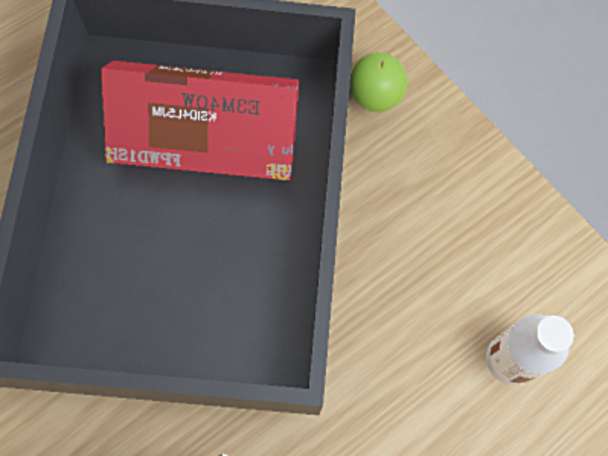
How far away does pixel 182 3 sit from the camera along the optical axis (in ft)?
2.373

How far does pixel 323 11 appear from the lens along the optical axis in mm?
720

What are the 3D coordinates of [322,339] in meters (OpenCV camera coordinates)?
(0.016, 0.096, 0.599)

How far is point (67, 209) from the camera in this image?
713 millimetres

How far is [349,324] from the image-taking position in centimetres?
68.1

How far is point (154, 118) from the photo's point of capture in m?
0.684

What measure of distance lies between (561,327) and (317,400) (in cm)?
21.1

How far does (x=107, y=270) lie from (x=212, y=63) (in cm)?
25.6

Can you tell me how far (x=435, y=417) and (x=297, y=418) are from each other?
0.131 metres

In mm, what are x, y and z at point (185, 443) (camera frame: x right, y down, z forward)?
(-110, 199, 636)

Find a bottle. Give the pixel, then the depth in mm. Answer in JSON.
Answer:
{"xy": [529, 348], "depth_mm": 579}

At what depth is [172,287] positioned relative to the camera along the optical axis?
687 mm

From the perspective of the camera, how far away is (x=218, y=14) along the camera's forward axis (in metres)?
0.733

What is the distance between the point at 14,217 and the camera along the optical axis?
63.2 centimetres

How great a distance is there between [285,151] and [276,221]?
2.87 inches
